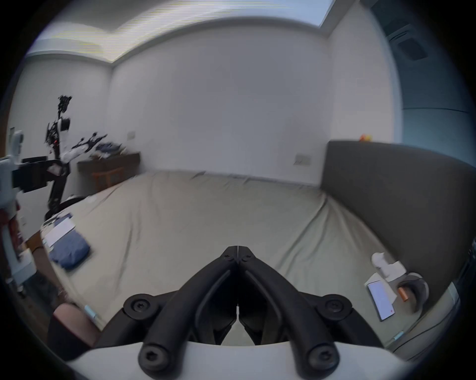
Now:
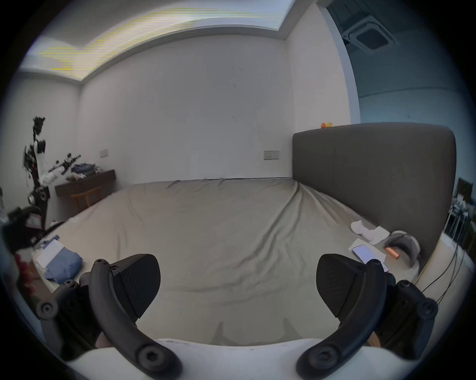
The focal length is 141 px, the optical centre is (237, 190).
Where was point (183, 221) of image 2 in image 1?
[202, 221]
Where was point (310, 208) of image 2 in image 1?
[335, 229]
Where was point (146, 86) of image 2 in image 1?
[180, 73]
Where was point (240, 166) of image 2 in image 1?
[269, 167]
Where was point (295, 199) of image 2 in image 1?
[321, 214]
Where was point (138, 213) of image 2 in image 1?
[157, 202]
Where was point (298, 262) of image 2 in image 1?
[313, 291]
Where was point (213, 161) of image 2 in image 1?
[241, 157]
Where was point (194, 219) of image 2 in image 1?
[213, 220]
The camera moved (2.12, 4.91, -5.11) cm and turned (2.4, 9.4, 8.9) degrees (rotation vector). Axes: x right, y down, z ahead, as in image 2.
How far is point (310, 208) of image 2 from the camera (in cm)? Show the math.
In image 1: (335, 229)
Lens distortion: too large to triangulate
Estimated depth ≈ 73.2 cm
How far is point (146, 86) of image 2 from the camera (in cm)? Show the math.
In image 1: (180, 73)
Lens distortion: too large to triangulate
Estimated depth ≈ 113.6 cm
